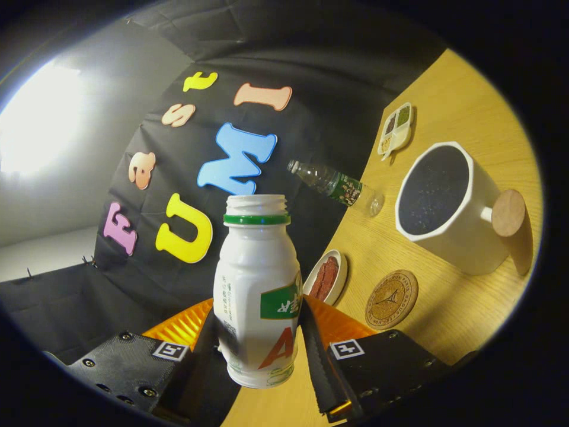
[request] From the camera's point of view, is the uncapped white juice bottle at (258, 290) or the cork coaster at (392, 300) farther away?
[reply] The cork coaster.
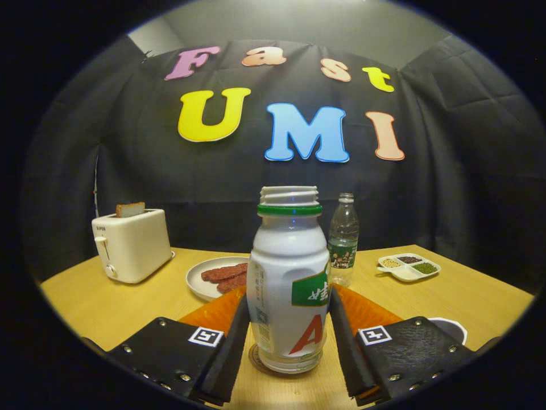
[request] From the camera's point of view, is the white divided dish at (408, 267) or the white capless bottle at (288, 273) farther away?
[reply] The white divided dish.
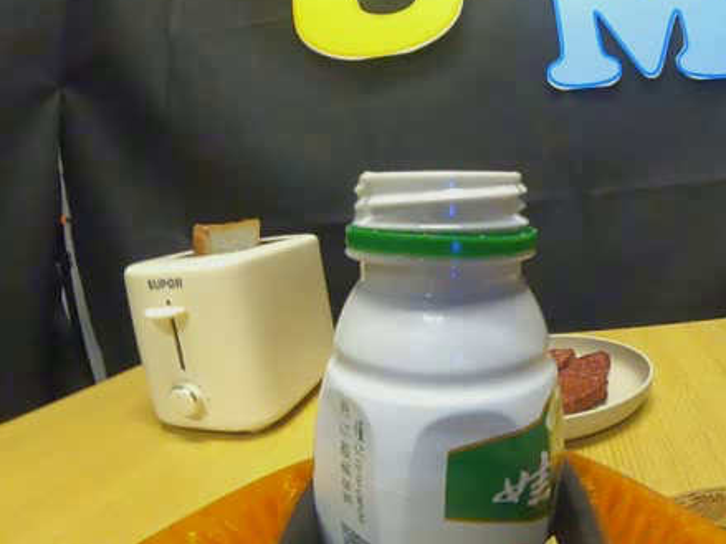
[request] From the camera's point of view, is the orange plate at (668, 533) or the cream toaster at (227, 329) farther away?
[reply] The cream toaster.
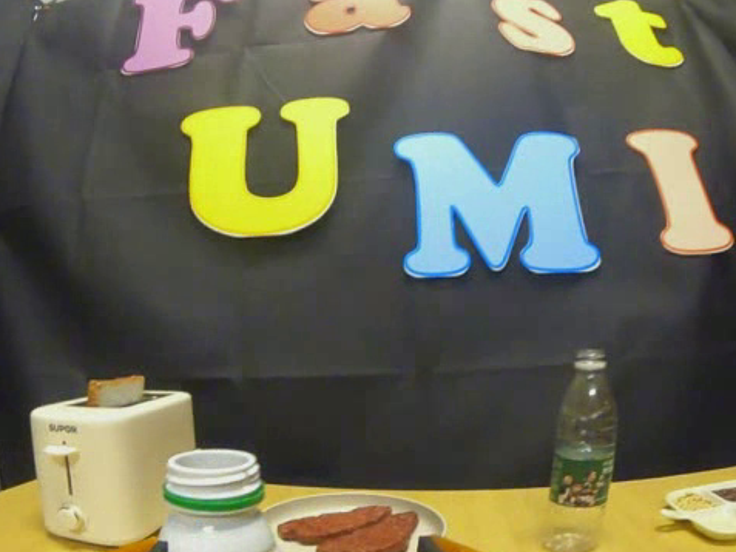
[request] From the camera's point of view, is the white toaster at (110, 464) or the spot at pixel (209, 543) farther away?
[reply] The white toaster at (110, 464).
